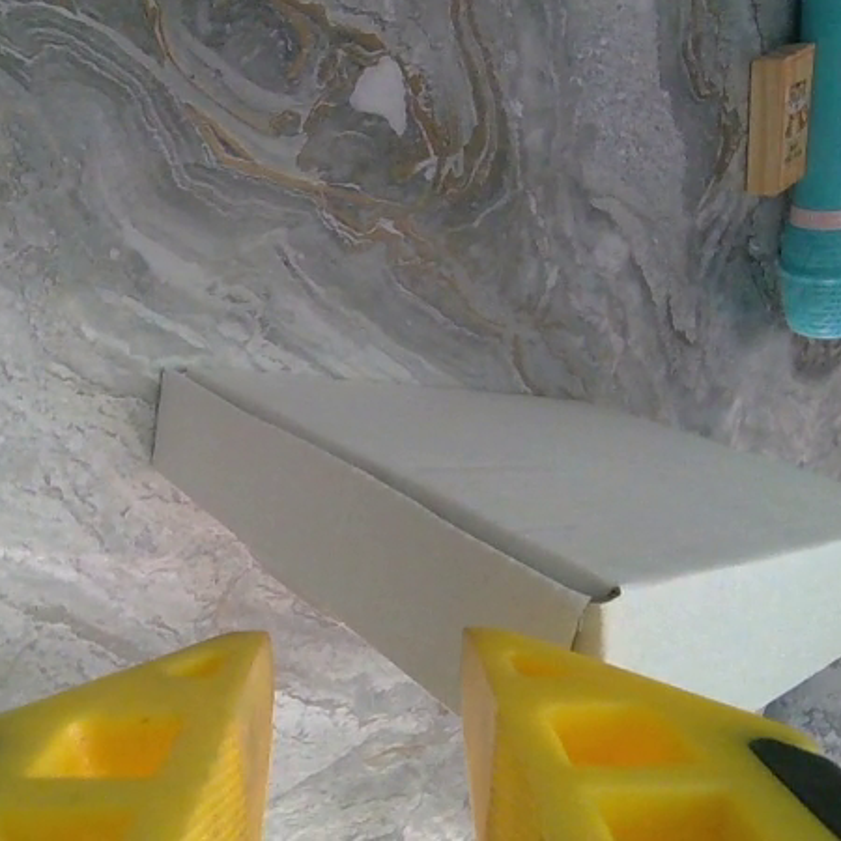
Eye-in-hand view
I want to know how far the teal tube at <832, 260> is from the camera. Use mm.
Around 357 millimetres.

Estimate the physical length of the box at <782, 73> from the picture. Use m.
Around 0.063 metres.

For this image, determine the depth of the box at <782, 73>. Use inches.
Around 12.3 inches.

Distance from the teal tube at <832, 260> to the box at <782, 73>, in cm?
Around 9.9 centimetres.

